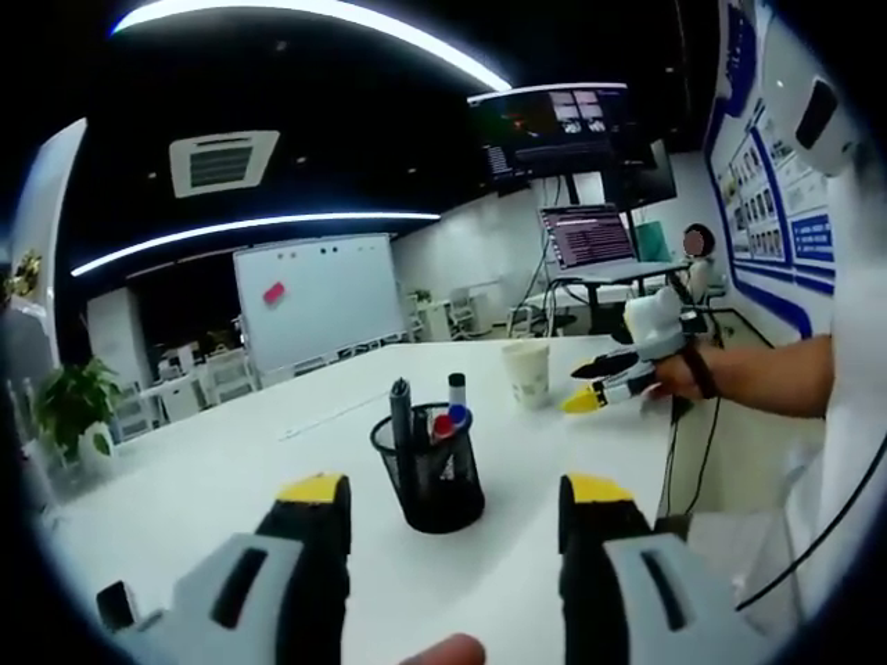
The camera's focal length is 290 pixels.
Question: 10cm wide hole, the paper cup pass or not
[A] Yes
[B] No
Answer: A

